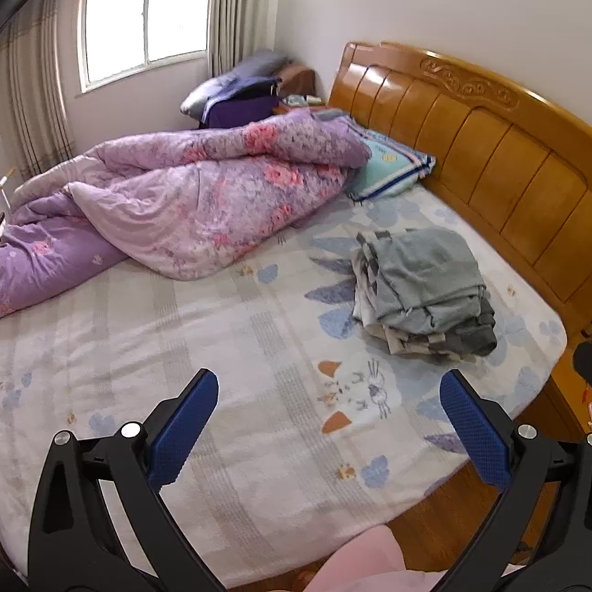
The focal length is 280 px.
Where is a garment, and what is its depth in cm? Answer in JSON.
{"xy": [421, 297], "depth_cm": 59.2}
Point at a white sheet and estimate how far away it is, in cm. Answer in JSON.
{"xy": [272, 490], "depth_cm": 43.1}
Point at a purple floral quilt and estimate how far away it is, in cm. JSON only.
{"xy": [181, 202], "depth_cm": 72.2}
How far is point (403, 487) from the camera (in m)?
0.460
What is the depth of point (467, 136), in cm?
85.1
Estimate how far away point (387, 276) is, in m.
0.614
